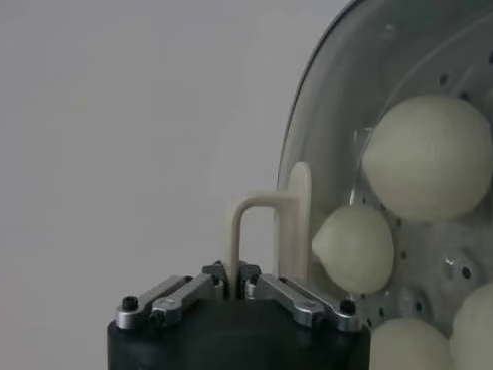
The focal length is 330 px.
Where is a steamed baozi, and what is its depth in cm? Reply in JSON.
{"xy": [429, 158], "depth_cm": 18.0}
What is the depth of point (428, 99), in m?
0.193
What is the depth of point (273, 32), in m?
0.476
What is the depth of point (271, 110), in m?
0.481
